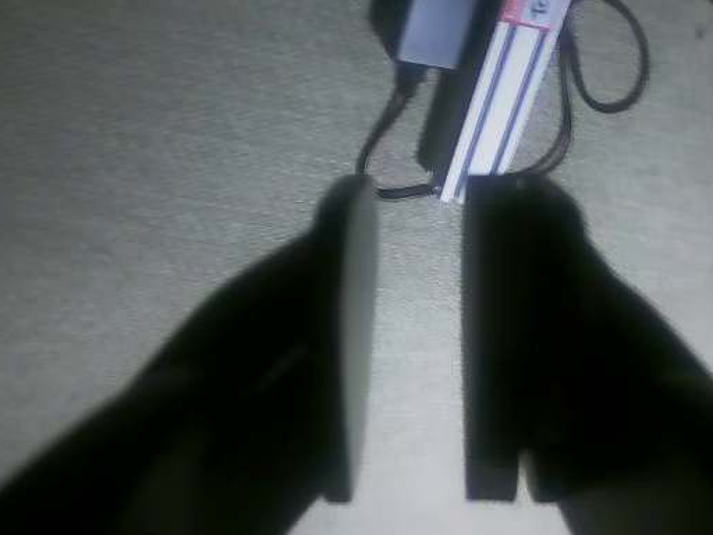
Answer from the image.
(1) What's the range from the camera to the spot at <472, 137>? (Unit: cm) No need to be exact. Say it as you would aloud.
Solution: Seventy centimetres.
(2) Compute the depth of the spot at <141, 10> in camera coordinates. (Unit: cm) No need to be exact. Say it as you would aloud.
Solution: Sixty-six centimetres.
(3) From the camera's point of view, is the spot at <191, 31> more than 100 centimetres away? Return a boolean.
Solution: False
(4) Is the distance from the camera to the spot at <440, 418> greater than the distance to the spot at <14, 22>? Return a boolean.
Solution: True
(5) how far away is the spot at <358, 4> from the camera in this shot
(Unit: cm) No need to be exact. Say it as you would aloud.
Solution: Sixty-eight centimetres.
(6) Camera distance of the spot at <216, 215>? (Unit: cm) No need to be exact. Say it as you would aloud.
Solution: Seventy-nine centimetres.
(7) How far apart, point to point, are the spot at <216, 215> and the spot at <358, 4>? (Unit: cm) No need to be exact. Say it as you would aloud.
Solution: Twenty-six centimetres.
